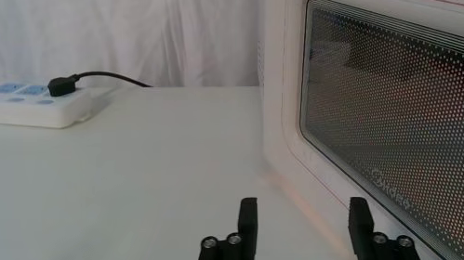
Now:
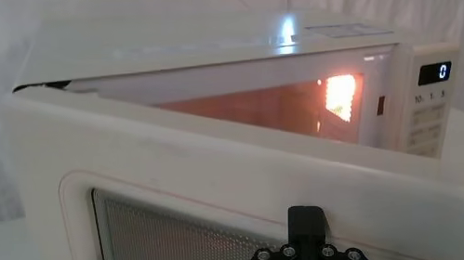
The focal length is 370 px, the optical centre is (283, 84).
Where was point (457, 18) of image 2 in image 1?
out of view
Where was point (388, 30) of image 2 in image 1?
out of view
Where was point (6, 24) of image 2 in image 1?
out of view
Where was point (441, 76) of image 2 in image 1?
out of view
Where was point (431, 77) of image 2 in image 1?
out of view
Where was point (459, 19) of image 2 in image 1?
out of view
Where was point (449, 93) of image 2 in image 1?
out of view
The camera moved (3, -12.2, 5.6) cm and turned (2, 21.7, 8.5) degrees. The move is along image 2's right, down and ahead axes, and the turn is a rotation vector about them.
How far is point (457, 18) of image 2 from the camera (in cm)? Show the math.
Match in image 1: out of view, so can't triangulate
Depth ≈ 92.0 cm
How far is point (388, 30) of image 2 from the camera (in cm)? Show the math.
Match in image 1: out of view, so can't triangulate
Depth ≈ 45.5 cm
